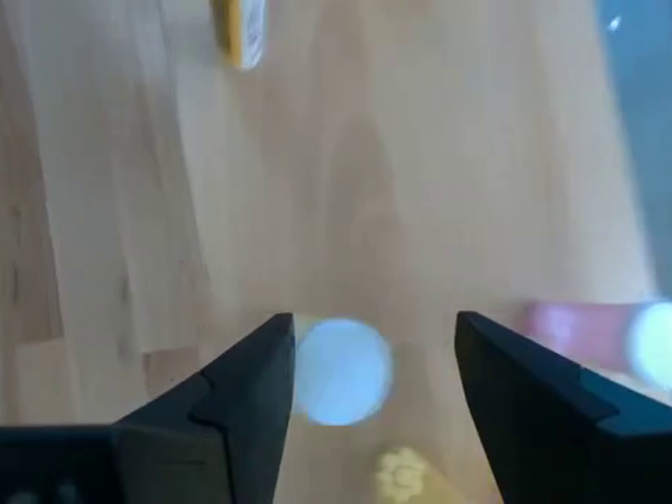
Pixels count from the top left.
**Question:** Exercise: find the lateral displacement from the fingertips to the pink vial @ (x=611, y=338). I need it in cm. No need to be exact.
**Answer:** Just about 8 cm right.

